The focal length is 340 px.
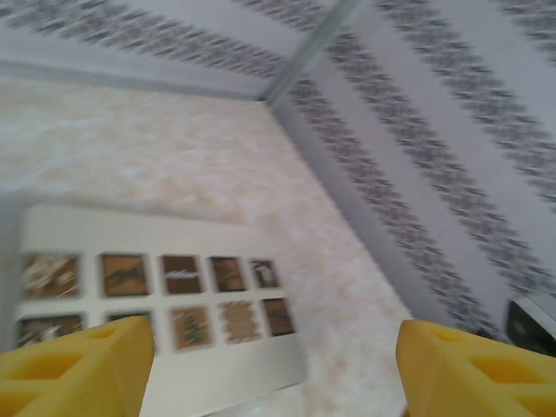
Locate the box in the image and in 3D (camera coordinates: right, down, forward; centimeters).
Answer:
(174, 348), at (-7.8, 10.9, 27.0)

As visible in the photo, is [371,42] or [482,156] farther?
[371,42]

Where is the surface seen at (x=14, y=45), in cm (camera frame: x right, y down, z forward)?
(-32.8, -21.1, 43.1)

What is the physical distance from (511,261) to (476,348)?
702mm

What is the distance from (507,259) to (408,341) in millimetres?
696

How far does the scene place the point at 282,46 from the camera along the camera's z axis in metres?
0.756

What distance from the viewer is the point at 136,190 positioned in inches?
17.38

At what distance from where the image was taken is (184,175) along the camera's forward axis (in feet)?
1.685

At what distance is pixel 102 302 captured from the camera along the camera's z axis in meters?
0.255

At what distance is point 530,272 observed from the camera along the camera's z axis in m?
0.626

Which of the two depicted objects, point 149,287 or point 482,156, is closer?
point 149,287

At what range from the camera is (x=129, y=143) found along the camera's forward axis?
1.568 feet

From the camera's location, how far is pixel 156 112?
553 millimetres

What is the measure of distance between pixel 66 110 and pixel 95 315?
1.036 feet

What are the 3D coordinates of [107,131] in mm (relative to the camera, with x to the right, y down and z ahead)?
(-226, -109, 465)

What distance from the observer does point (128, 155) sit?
0.464 meters

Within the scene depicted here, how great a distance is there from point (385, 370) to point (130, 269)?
1.490ft
